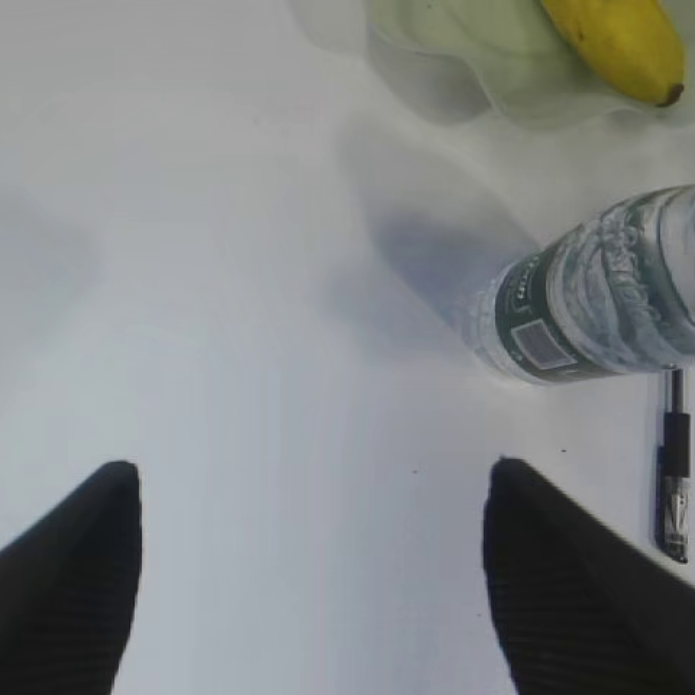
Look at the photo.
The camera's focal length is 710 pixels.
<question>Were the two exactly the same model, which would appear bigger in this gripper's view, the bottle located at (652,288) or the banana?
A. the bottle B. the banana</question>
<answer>A.</answer>
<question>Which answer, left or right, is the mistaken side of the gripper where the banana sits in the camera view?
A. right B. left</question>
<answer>B.</answer>
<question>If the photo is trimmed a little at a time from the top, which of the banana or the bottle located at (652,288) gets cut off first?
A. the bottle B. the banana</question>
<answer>B.</answer>
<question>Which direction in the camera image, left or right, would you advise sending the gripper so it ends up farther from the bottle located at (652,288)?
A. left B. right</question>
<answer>A.</answer>
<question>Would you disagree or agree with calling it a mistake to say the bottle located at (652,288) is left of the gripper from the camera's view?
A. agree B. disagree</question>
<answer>A.</answer>
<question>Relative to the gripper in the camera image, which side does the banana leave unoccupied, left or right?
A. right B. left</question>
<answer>B.</answer>
